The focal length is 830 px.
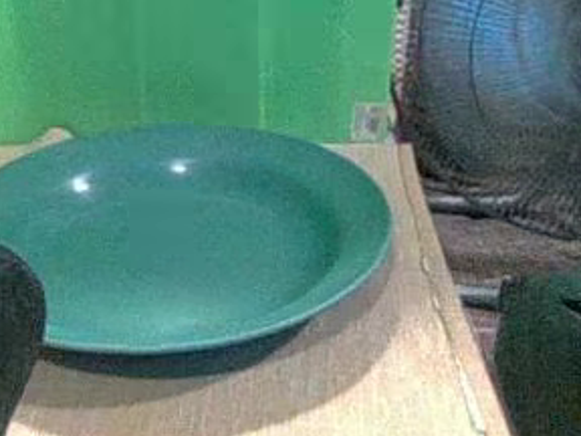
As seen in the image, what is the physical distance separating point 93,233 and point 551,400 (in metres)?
0.38

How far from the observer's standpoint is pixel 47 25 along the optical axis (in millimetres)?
530

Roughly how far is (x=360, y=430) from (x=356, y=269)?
0.08 metres

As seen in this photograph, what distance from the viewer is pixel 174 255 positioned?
426mm

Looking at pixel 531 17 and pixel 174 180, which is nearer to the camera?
pixel 174 180

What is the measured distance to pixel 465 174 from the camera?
935mm

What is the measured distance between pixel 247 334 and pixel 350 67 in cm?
27.1

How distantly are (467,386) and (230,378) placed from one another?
0.10 metres

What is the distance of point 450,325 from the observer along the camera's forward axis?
1.259ft

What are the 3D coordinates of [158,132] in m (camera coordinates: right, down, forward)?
(-0.083, -0.053, 0.510)

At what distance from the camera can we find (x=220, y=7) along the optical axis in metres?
0.53

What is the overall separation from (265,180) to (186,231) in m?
0.06

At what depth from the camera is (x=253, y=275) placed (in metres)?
0.41

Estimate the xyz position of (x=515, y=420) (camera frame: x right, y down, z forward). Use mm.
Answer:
(26, 24, 101)

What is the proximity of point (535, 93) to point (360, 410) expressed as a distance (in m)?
0.57

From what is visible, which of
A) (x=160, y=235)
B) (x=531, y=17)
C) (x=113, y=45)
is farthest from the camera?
(x=531, y=17)

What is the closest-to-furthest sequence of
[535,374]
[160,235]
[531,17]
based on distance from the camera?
[535,374] → [160,235] → [531,17]

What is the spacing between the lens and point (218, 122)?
1.852 feet

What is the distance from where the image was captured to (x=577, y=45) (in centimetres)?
78.8

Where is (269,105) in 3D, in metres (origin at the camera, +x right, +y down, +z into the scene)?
(-0.015, -0.076, 0.560)

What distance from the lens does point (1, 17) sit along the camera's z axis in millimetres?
526

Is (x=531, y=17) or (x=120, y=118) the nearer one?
(x=120, y=118)
